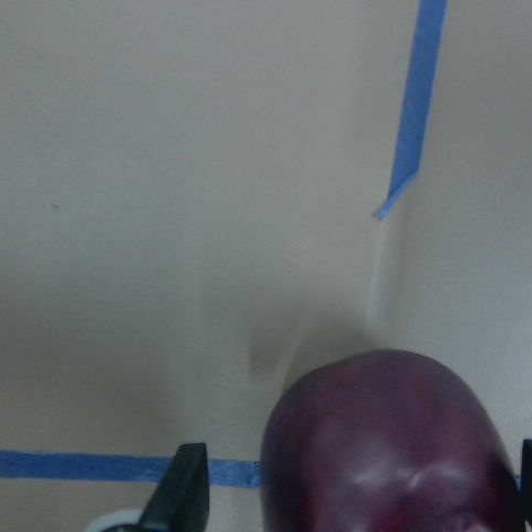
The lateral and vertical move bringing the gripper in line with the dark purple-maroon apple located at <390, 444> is 0.7 cm right and 1.2 cm up.
